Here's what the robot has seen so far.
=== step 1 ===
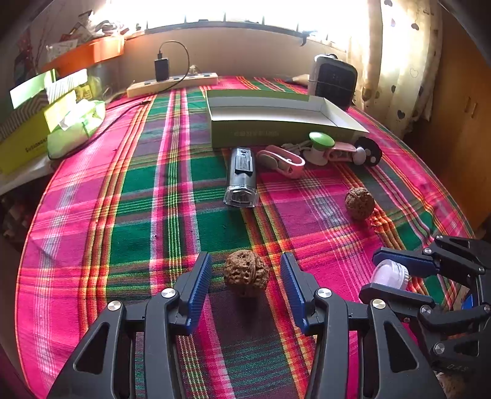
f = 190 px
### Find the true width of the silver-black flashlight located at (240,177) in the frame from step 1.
~0.025 meters

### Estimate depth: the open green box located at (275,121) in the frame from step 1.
~0.199 meters

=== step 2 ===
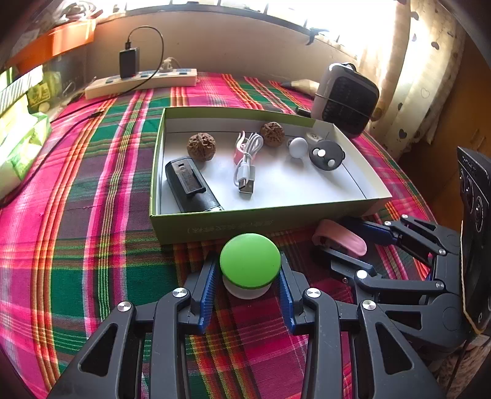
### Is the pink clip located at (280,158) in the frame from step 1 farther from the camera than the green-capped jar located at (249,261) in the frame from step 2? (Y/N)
Y

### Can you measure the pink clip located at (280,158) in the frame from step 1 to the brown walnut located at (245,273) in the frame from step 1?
~0.125 meters

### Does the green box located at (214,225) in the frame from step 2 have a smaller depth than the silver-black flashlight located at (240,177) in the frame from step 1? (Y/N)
Y

